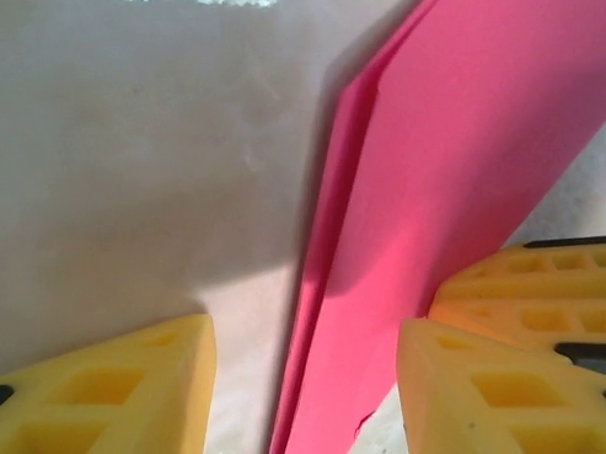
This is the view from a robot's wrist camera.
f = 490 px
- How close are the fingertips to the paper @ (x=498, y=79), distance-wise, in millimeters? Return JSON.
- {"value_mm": 79}
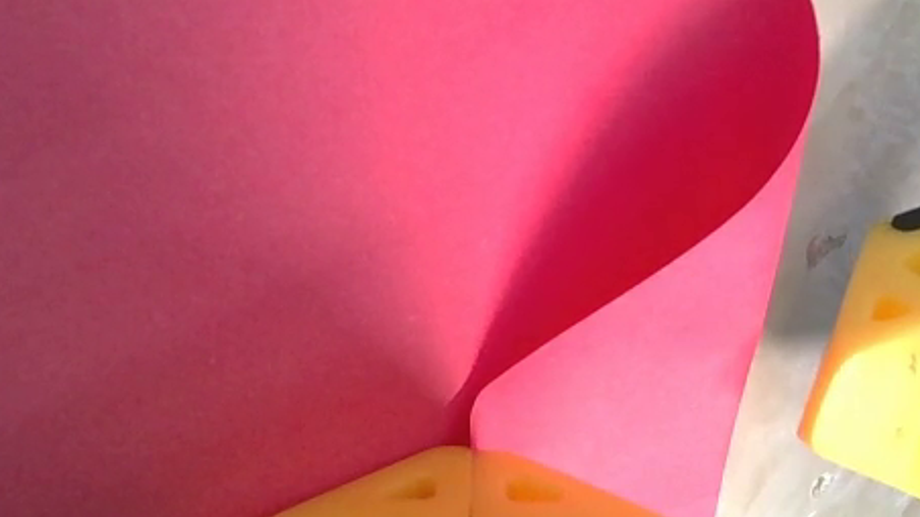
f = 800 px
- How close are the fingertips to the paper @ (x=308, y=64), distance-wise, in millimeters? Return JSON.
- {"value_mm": 55}
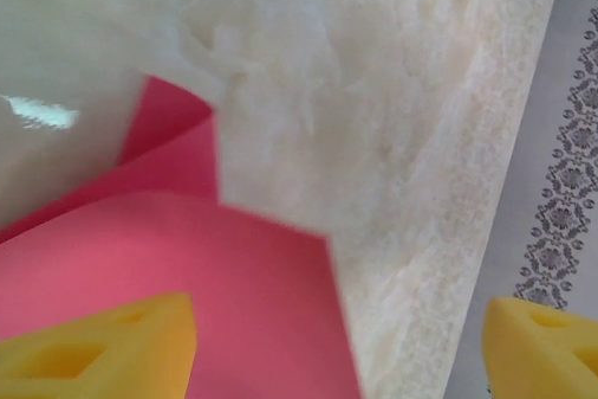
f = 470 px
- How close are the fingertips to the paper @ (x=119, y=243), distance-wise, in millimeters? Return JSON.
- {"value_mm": 74}
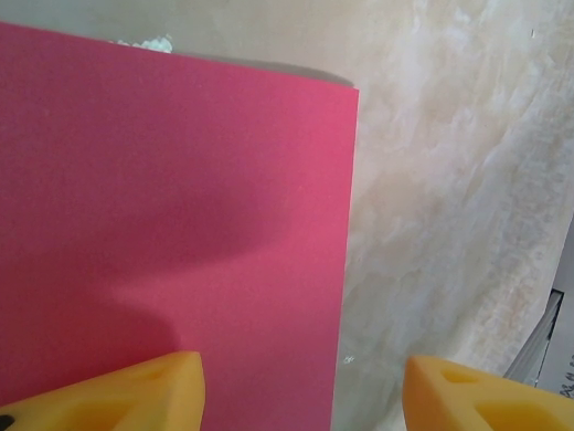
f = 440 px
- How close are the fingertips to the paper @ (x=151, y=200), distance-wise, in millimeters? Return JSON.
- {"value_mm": 49}
